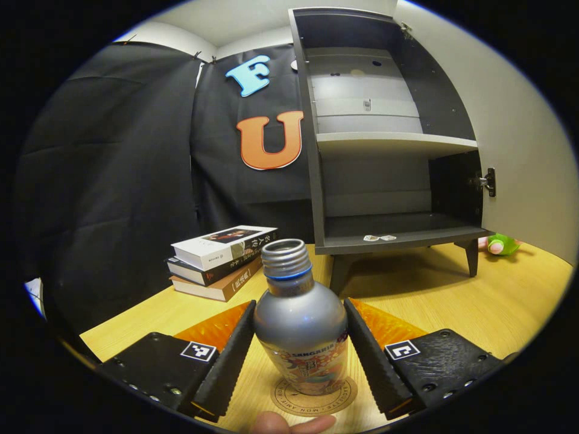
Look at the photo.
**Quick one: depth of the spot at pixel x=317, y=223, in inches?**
12.1 in

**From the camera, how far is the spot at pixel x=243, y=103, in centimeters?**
75.8 cm

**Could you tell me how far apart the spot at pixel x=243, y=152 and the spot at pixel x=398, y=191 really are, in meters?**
0.618 m

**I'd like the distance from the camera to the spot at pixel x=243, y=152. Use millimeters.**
759 mm

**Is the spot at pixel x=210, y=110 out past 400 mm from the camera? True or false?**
true

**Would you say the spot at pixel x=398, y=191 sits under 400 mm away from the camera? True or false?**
false

